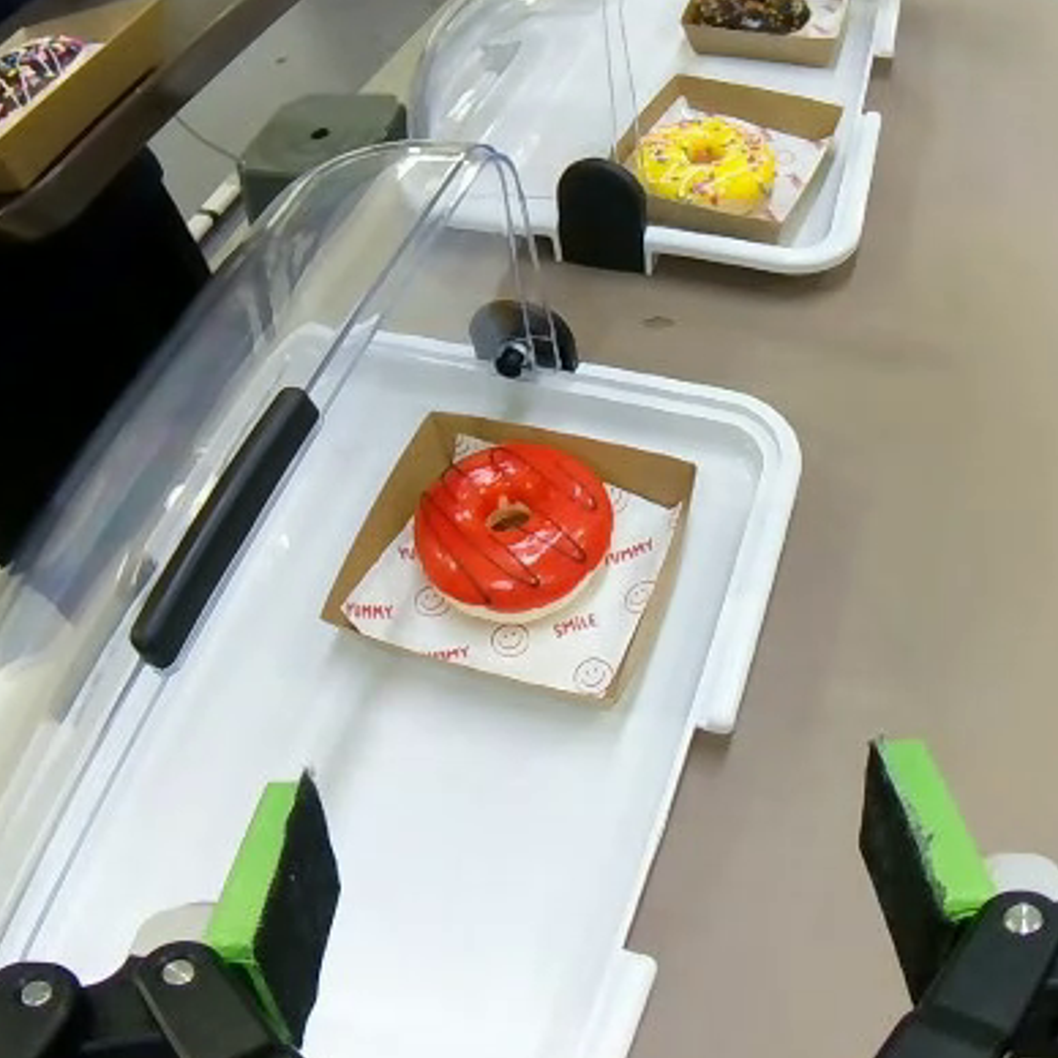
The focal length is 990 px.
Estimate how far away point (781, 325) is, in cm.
56.6
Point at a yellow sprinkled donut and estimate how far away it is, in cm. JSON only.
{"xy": [715, 164], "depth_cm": 61.1}
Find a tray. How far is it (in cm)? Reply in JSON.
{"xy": [497, 808], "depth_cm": 40.3}
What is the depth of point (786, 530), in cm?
48.2
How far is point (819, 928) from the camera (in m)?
0.366
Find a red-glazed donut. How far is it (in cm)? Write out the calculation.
Position in the image: (514, 527)
Opposite edges: (415, 531), (609, 531)
Size in the image = 609 - 415 = 194 px
Actual size ≈ 9.0 cm
Depth = focal length * actual size / size in the image = 990 * 9.0 / 194 = 45.9 cm
